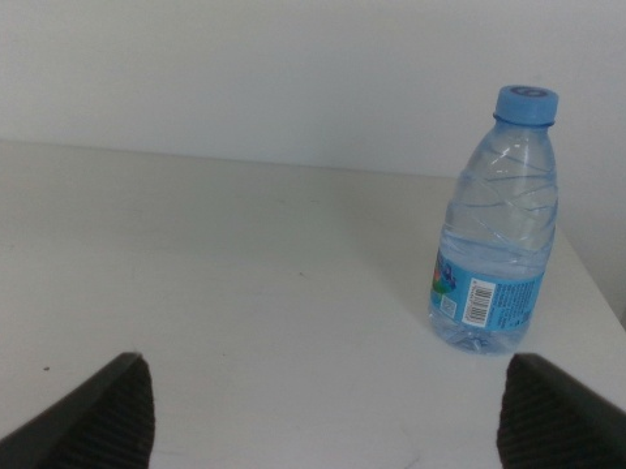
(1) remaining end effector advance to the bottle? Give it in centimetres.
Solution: Around 22.8 cm
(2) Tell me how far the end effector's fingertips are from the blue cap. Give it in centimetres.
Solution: Around 25.1 cm
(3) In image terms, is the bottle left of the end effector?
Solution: No
